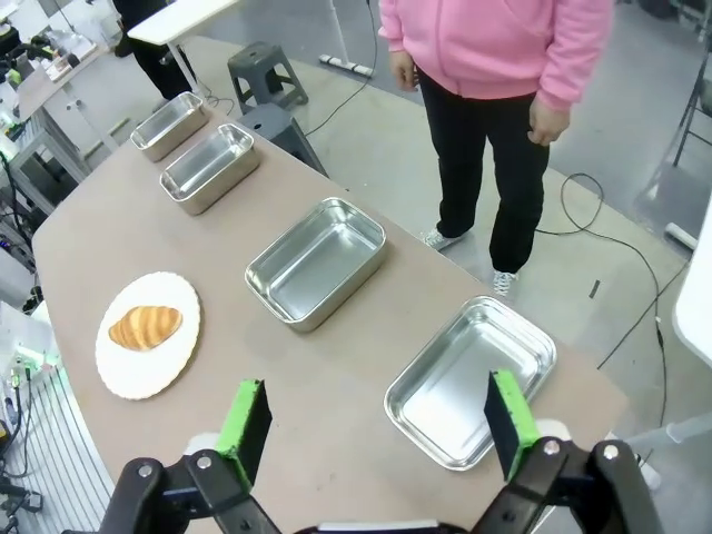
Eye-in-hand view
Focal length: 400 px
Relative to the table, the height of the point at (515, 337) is 1.9 cm.
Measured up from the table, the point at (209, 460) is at 38.9 cm.
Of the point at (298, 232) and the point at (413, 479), the point at (413, 479) is lower.
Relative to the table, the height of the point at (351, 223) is 1.5 cm.
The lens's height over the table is 48.3 cm.
